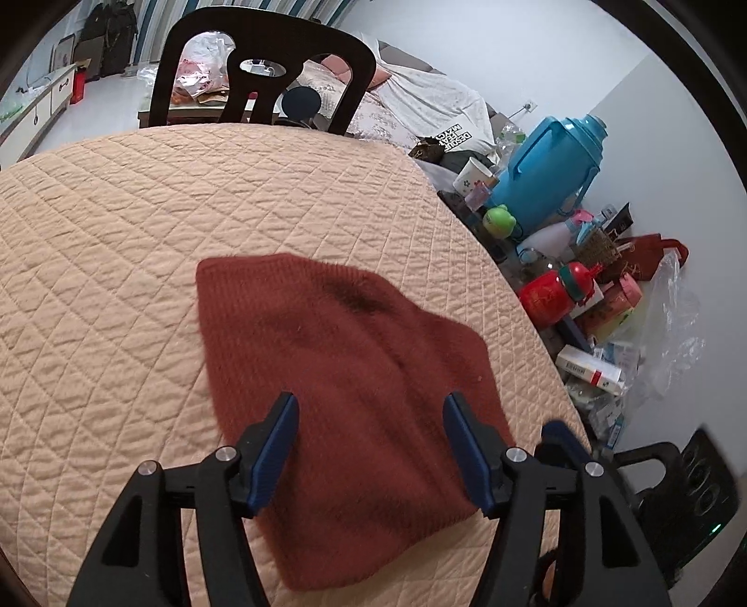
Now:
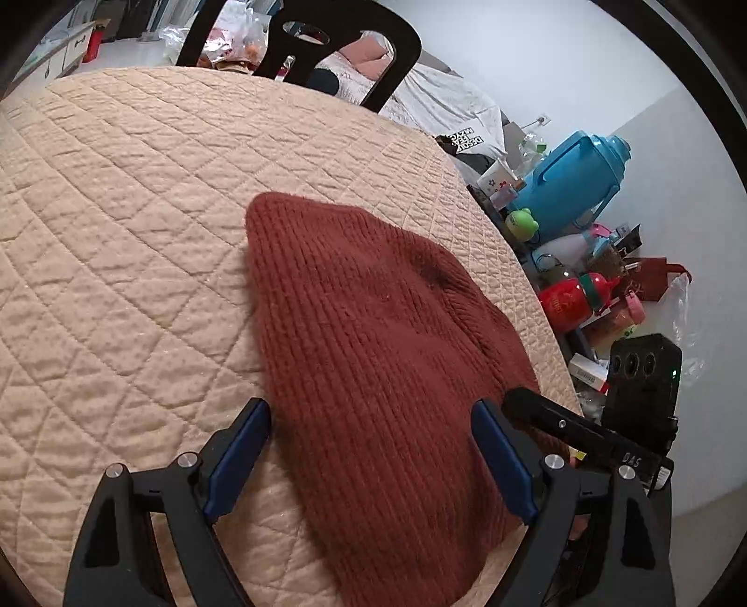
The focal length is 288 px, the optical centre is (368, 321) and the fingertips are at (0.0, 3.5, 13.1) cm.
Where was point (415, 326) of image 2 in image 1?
[324, 351]
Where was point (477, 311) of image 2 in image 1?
[398, 328]
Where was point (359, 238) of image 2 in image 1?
[280, 282]
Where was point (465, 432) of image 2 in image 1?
[367, 440]
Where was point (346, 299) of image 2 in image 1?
[256, 338]
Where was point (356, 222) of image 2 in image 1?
[281, 268]
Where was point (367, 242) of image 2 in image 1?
[287, 285]
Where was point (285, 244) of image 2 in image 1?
[214, 302]
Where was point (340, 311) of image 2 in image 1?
[248, 349]
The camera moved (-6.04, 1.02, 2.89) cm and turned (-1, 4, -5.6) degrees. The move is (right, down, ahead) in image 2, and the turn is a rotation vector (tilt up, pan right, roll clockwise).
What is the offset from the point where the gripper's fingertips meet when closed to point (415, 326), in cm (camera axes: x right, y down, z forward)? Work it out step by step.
Same point in image 1: (324, 351)
Lens distortion: small
Without the rotation = (324, 351) rotated by (1, -4, 5.6) degrees = (301, 341)
Parallax in x = 301 - 415 = -114 px
Pixels from centre = 301 - 368 = -67 px
Depth = (focal length · move right - pixels from centre · move ahead) / parallax = (288 · (-6.04) - (-67) · 2.89) / (-114) = (-1739.52 - (-193.63)) / (-114) = -1545.89 / (-114) = 13.6 cm
Right of the camera = (x - centre x) · depth / focal length = (415 - 368) · 13.6 / 288 = 2.2 cm
Down from the camera = (y - centre y) · depth / focal length = (326 - 321) · 13.6 / 288 = 0.2 cm
From the fingertips = (right, down, depth) - fingertips = (2.2, 0.2, 13.6) - (0.0, 3.5, 13.1) = (2.2, -3.3, 0.5) cm
Between the fingers? no
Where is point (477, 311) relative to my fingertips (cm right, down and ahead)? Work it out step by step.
Same point in image 1: (398, 328)
Lens distortion: small
Without the rotation = (398, 328) rotated by (1, -4, 5.6) degrees = (377, 325)
Parallax in x = 377 - 477 = -100 px
Pixels from centre = 377 - 368 = 9 px
Depth = (focal length · move right - pixels from centre · move ahead) / parallax = (288 · (-6.04) - 9 · 2.89) / (-100) = (-1739.52 - 26.01) / (-100) = -1765.53 / (-100) = 17.7 cm
Right of the camera ≈ 7.1 cm
Down from the camera ≈ -0.7 cm
From the fingertips = (right, down, depth) - fingertips = (7.1, -0.7, 17.7) - (0.0, 3.5, 13.1) = (7.1, -4.2, 4.6) cm
Between the fingers? no
